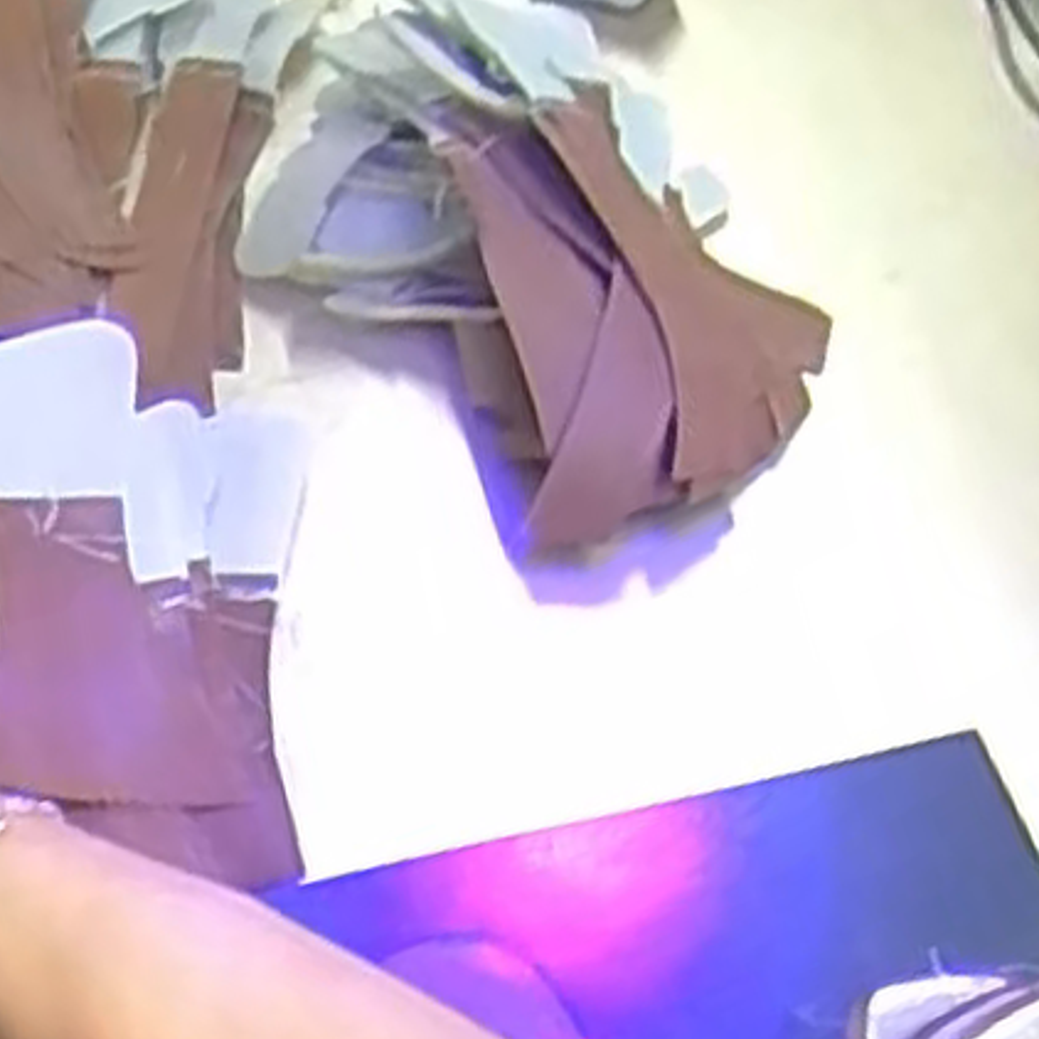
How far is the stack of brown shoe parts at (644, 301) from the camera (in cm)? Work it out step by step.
Opposite edges: (591, 87), (688, 510)
True size: about 12.9 cm
Apparent size = sqrt((688 - 591)^2 + (510 - 87)^2) = 434 px
Focal length: about 1680 px
Distance = focal length * true size / apparent size = 1680 * 12.9 / 434 = 49.9 cm
